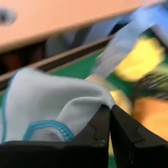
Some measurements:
is point (121, 11) nearer to camera compared to point (126, 84)
[A] No
[B] Yes

A

Is point (160, 49) less than 30 centimetres from the camera?
[A] No
[B] Yes

A

Tell which is farther away: point (117, 151) or point (69, 35).
[A] point (69, 35)
[B] point (117, 151)

A

Assess if point (134, 37) is at a larger distance from the camera than point (167, 44).
[A] No
[B] Yes

A

Taking depth into account, what's the distance between point (117, 151) and point (160, 49)?
[A] 120.7 centimetres
[B] 76.6 centimetres

B

how far is it point (69, 35) to point (121, 11)
[A] 32.0 centimetres
[B] 16.1 centimetres
[C] 8.1 centimetres

A

